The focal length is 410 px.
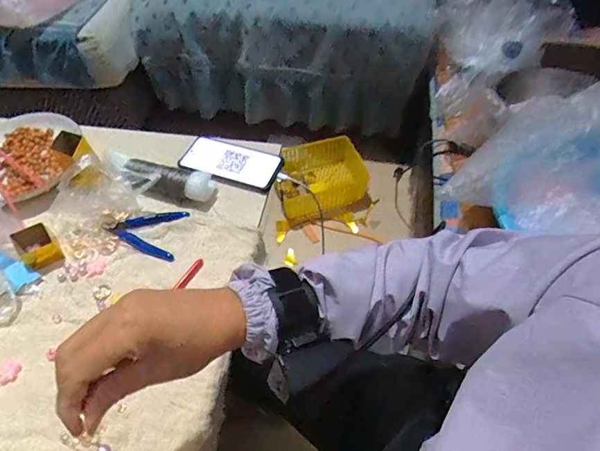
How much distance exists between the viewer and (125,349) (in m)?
0.264

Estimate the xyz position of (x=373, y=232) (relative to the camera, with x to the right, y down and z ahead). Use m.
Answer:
(0.211, 0.019, 1.173)

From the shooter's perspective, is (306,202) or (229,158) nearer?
(229,158)

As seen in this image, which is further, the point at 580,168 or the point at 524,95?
the point at 524,95

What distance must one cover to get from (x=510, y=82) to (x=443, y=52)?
0.183 metres

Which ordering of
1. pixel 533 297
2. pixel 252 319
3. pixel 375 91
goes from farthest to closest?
pixel 375 91 → pixel 252 319 → pixel 533 297

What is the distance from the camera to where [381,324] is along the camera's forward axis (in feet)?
1.168

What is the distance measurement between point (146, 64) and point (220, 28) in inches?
10.65

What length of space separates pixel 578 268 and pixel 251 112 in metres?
1.123

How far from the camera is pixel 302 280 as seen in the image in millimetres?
332

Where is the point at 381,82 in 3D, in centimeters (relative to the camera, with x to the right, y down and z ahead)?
(23.3, -40.7, 115.9)

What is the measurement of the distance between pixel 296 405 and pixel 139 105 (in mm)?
1133

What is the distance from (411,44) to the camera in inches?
38.88

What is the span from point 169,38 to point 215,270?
0.846 meters

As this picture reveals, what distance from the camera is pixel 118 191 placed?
59.2cm

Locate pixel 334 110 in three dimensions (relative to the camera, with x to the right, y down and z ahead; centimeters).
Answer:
(10.6, -34.9, 123.4)

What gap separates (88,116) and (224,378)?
1035mm

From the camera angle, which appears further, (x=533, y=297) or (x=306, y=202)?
(x=306, y=202)

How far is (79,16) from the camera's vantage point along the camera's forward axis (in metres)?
1.082

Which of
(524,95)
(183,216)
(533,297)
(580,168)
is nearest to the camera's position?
(533,297)

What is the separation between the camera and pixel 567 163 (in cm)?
76.6

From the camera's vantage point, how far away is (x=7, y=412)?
1.457ft

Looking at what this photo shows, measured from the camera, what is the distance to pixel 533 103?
745mm
